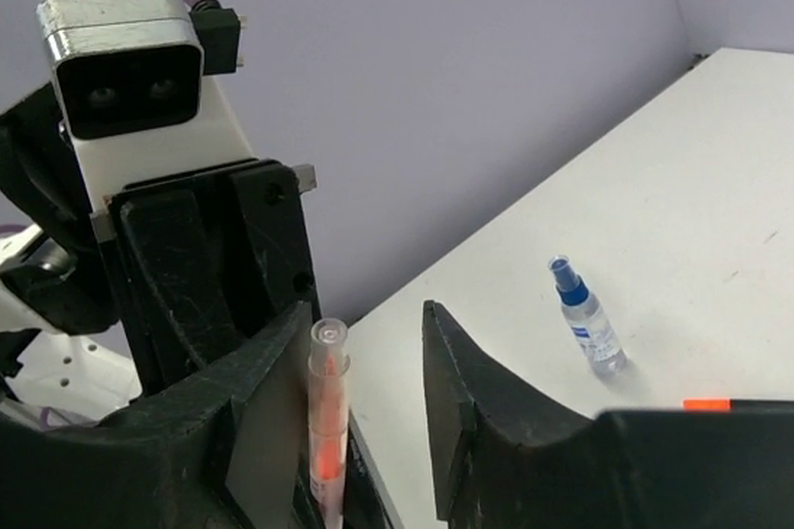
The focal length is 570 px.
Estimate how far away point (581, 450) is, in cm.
3.8
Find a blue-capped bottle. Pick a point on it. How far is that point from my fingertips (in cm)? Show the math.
Where the fingertips would meet: at (365, 315), depth: about 14.9 cm
Blue-capped bottle: at (583, 310), depth: about 46.4 cm
Forward = object depth - fingertip depth = 46.4 - 14.9 = 31.5 cm
Right of the fingertips: about 16.5 cm
Down from the fingertips: about 3.7 cm
Total distance = sqrt(forward^2 + right^2 + down^2) = sqrt(31.5^2 + 16.5^2 + 3.7^2) = 35.8 cm
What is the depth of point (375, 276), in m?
0.805
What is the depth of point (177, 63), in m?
0.172
